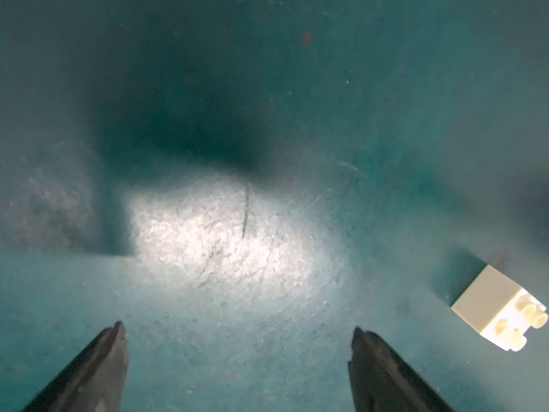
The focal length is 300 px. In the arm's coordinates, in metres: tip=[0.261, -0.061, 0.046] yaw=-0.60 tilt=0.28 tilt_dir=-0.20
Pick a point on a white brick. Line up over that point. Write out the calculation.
White brick: at (498, 314)
Where the gripper would land: (217, 271)
Gap right in the picture ≈ 0.149 m
Gap up in the picture ≈ -0.043 m
Picture right, in the arm's axes = (cos(yaw), sin(yaw)) = (cos(-0.60), sin(-0.60)) = (0.825, -0.565)
Picture up, in the arm's axes = (-sin(yaw), cos(yaw)) = (0.565, 0.825)
Move = gap right × picture right + gap up × picture up = 0.149 × (0.825, -0.565) + (-0.043) × (0.565, 0.825) = (0.099, -0.120) m
Goal = tip + move = (0.261, -0.061) + (0.099, -0.120) = (0.360, -0.181) m
Length of the move = √(0.099² + (-0.120)²) = 0.156 m
Lined up to begin with (within 0.02 m)? 0.156 ≥ 0.02, so no
